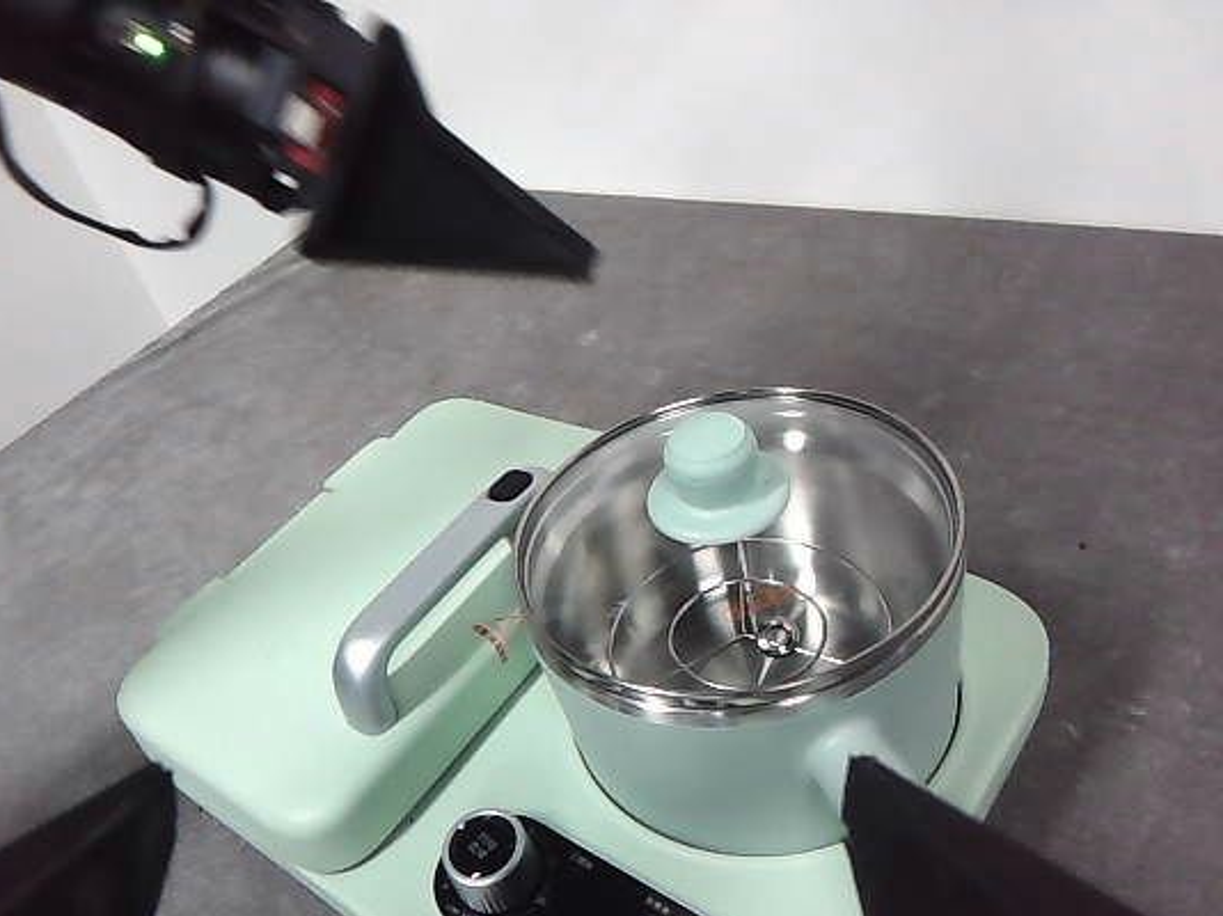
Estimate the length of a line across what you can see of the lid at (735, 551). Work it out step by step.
Physical span ≈ 15.3 cm
Edge pixels: (518, 577), (964, 524)
Span in pixels = √((964 − 518)² + (577 − 524)²) = 449 px
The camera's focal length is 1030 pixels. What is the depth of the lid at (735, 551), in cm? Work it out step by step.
Depth = focal length × physical span / span in pixels = 1030 × 15.3 / 449 = 35.1 cm
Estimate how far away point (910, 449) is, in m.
0.371
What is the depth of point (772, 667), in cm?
37.0
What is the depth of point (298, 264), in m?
0.993
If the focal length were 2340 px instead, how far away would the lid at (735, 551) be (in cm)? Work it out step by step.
Depth = focal length × physical span / span in pixels = 2340 × 15.3 / 449 = 79.7 cm
